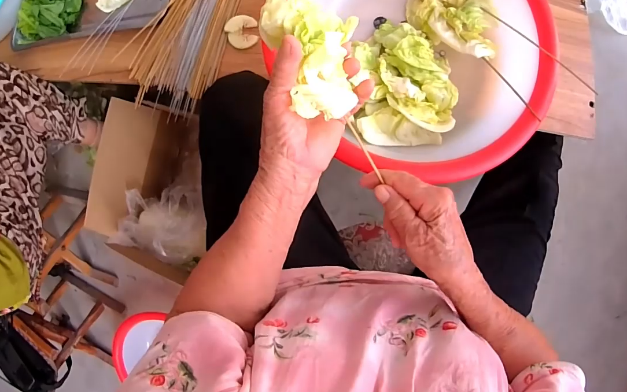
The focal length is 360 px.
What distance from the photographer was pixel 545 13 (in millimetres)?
335

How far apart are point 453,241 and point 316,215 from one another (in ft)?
0.663

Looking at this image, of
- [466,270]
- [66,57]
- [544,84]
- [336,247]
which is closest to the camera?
[466,270]

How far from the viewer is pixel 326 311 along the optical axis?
32.1 centimetres

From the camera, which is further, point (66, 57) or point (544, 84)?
point (66, 57)

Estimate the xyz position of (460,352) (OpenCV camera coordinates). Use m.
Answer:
(0.124, 0.136, 0.264)

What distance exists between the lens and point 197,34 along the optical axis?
51.8 centimetres

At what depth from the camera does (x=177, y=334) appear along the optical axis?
0.884 feet

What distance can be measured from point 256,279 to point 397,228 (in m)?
0.134

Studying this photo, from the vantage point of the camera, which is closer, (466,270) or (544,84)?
(466,270)

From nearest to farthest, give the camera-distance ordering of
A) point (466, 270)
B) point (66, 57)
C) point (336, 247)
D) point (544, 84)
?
point (466, 270) < point (544, 84) < point (336, 247) < point (66, 57)

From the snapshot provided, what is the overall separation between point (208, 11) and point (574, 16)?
2.064 ft

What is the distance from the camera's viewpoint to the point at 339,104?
0.970ft

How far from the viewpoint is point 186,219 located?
1.994 feet

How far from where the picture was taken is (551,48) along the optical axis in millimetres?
339

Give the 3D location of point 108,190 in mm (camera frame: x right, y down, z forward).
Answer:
(-450, 1, 693)

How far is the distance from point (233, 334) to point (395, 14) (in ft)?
1.572

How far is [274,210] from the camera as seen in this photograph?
1.030 feet

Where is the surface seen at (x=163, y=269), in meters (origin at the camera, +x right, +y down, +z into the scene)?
(-0.300, 0.155, 0.664)

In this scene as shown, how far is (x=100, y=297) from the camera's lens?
900 millimetres

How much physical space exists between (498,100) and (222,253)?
0.413 meters

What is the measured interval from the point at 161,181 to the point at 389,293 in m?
0.641
